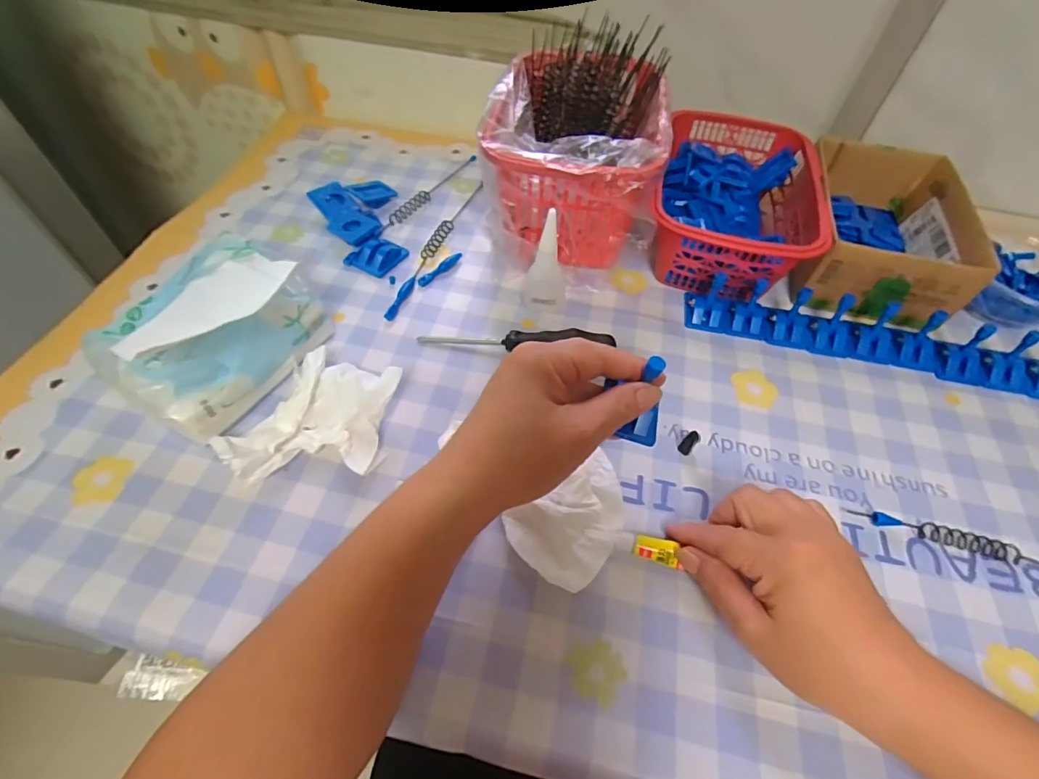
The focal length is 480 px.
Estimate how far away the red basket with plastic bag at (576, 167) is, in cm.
47.2
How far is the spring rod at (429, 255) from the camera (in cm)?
48.4
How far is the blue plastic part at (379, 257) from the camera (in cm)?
46.1
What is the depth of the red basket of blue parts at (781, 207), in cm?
46.9
